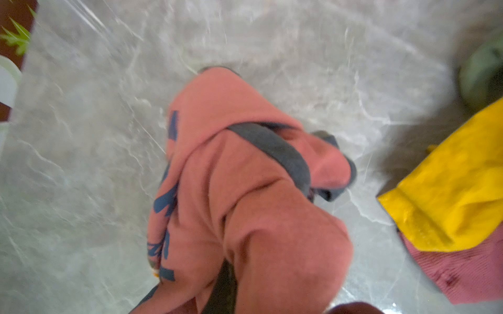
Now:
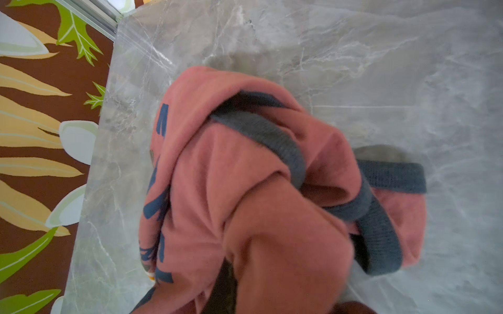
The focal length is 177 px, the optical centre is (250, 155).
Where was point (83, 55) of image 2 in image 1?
out of view
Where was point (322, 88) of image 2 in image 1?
[232, 29]
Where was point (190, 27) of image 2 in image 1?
out of view
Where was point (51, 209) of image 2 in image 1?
out of view
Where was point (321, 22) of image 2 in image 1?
out of view
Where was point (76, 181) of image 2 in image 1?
out of view
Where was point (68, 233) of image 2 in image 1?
out of view
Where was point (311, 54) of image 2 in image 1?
[225, 10]
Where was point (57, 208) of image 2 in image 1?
out of view
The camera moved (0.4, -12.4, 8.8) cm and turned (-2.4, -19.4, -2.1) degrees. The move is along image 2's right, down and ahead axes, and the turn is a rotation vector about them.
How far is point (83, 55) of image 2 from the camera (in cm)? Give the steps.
Same point in image 1: out of view, so can't triangulate
Depth by eye: about 30.5 cm
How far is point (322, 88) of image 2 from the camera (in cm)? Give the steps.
Same point in image 1: (232, 29)
Lens distortion: small, but non-square pixels can throw off triangulation
Depth by eye: about 14.4 cm
